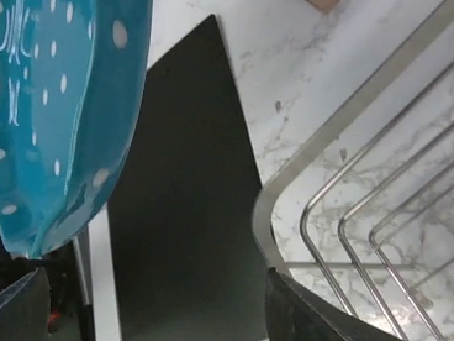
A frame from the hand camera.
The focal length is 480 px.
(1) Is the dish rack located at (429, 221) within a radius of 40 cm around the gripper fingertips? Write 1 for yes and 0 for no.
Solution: 1
